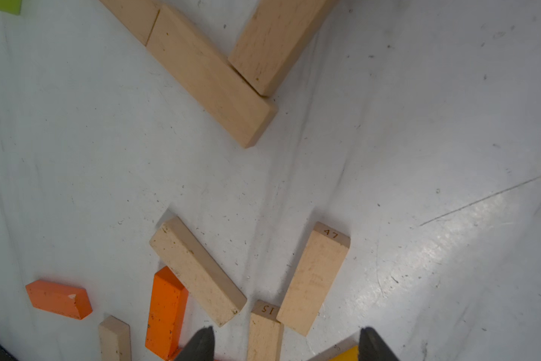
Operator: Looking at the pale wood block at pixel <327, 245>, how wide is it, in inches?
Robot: About 0.9 inches.
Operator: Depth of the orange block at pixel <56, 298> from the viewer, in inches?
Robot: About 11.3 inches.
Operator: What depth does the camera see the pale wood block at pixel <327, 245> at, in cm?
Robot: About 15.6 centimeters.
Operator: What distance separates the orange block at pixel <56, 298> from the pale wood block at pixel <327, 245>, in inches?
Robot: About 12.8 inches.
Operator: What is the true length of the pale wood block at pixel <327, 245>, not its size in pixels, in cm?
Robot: About 7.6 centimeters.
